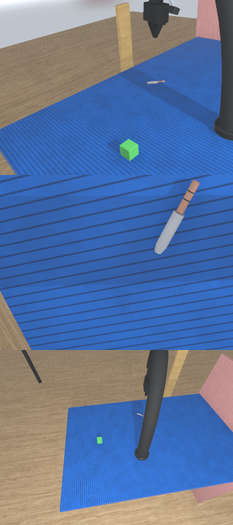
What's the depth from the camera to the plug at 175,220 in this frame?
25.1 centimeters
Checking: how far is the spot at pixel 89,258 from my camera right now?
28.9 centimeters
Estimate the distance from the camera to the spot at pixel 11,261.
30.1 centimeters
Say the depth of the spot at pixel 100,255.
28.6 centimeters
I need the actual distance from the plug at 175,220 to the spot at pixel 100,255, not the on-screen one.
8.1 centimeters
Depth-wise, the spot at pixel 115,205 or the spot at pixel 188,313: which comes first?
the spot at pixel 115,205
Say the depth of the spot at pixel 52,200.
26.8 centimeters
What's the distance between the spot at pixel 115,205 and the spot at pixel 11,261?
11.8 centimeters
